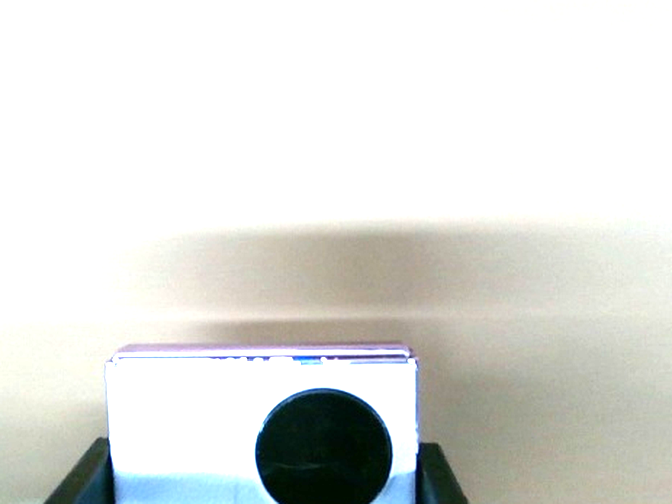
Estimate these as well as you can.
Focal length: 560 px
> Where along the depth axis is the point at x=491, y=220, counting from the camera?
20.3 centimetres
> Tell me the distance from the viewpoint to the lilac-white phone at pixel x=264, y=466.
12.8 centimetres
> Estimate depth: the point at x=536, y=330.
21.0 centimetres
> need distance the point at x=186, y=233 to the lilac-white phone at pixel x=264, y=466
9.7 centimetres
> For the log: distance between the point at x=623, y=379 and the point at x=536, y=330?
3.9 centimetres
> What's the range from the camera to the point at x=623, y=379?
21.5 centimetres
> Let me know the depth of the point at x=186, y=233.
19.8 centimetres
